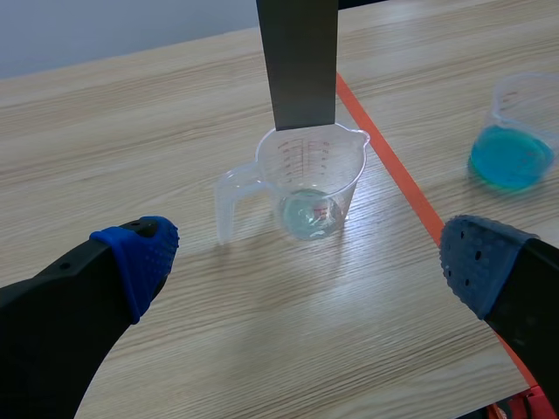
distance from camera to pixel (324, 254) in inches?
Answer:
roughly 13.3 inches
In this image, is pixel (527, 28) over 13 inches away from the camera? Answer yes or no.
Answer:
yes
Say which is nearer to the lens: pixel (517, 92) or pixel (28, 147).
Answer:
pixel (517, 92)
Can you tell how far pixel (46, 92) is from the camera in inches?
Answer:
roughly 19.7 inches
Please report the distance between the lens and pixel (135, 118). Answer in inches.
Answer:
roughly 18.1 inches
How far does pixel (326, 343) lie from the point of view of this shot in inches?
Answer:
roughly 11.5 inches
Not the pixel distance, the real one: how far is pixel (28, 147) from pixel (46, 92) in inches?
Answer:
roughly 4.5 inches
Find the distance between pixel (527, 28) and pixel (324, 254). Answer in inches.
Answer:
roughly 20.4 inches
